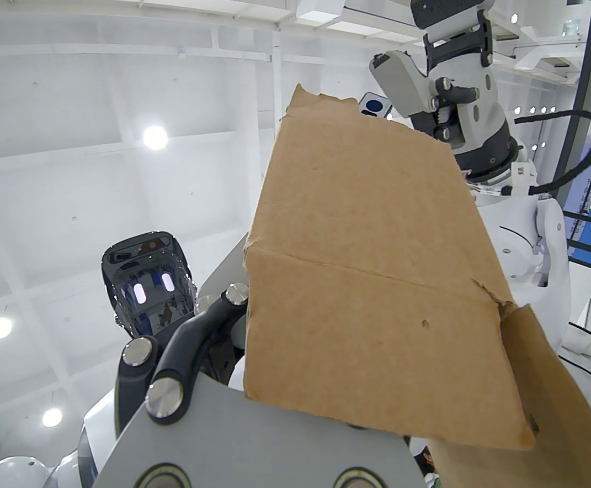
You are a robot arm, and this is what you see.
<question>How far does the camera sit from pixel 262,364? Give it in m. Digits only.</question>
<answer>0.06</answer>
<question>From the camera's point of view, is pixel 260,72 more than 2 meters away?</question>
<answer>Yes.</answer>
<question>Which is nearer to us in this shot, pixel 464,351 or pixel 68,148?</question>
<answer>pixel 464,351</answer>
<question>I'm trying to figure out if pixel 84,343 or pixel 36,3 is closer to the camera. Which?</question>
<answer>pixel 36,3</answer>
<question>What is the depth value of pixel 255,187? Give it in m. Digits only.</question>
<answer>4.08</answer>
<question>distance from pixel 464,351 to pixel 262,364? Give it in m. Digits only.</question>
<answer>0.05</answer>
